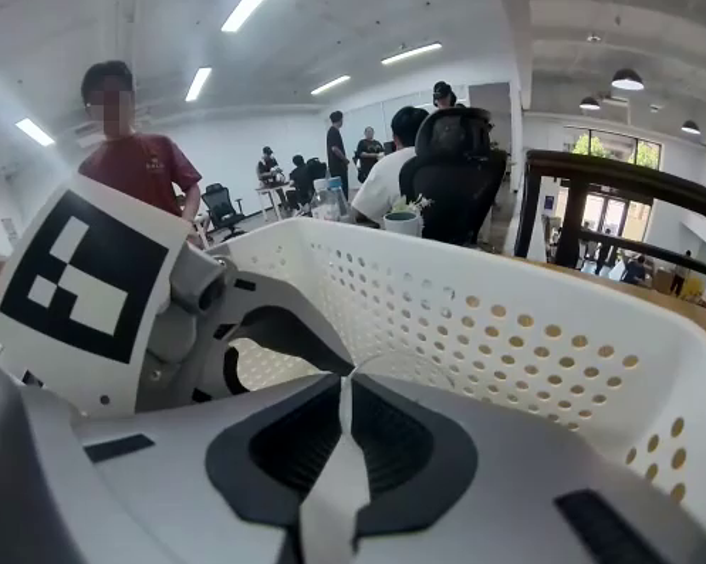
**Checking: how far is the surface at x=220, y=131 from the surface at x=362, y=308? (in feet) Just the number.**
19.4

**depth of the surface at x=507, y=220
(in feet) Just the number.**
8.5

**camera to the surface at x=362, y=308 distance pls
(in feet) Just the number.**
0.8

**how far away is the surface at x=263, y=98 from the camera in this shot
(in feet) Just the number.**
13.4

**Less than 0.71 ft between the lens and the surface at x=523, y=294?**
Yes.

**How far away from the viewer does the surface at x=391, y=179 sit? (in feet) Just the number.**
2.9

